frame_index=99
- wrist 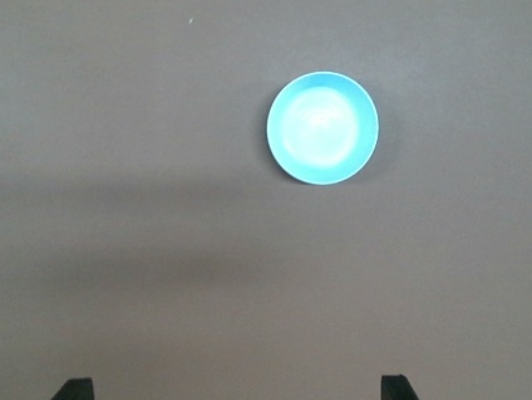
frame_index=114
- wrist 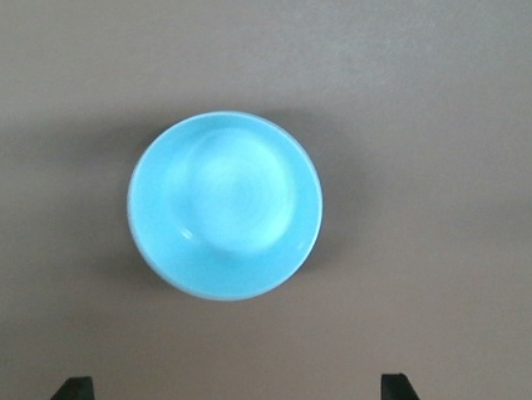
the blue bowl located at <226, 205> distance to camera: 0.348 m.
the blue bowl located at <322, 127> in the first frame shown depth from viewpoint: 0.558 m.
